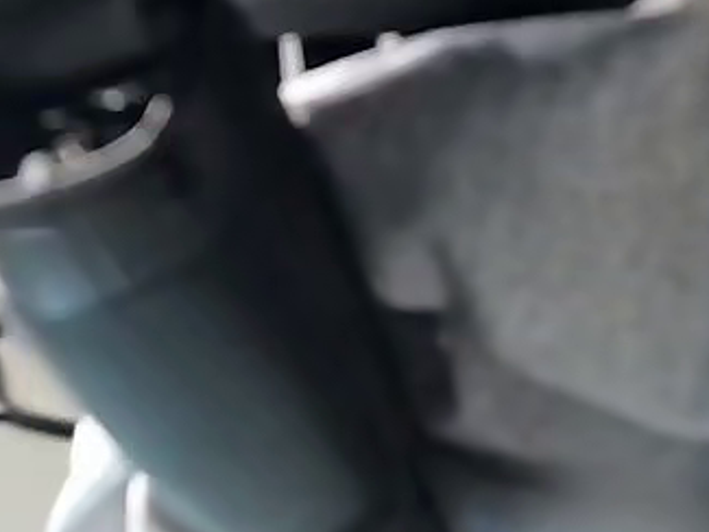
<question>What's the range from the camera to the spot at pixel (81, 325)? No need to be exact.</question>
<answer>64 mm</answer>
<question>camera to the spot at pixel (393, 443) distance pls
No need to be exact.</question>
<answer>82 mm</answer>
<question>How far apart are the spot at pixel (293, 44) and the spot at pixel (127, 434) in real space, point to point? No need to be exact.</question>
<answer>49 mm</answer>
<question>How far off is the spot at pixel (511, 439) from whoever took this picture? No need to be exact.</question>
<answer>81 mm</answer>
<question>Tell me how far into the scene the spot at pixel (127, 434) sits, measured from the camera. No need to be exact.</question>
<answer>73 mm</answer>
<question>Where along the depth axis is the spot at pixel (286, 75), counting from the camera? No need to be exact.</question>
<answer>83 mm</answer>
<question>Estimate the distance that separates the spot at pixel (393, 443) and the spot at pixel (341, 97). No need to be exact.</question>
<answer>42 mm</answer>
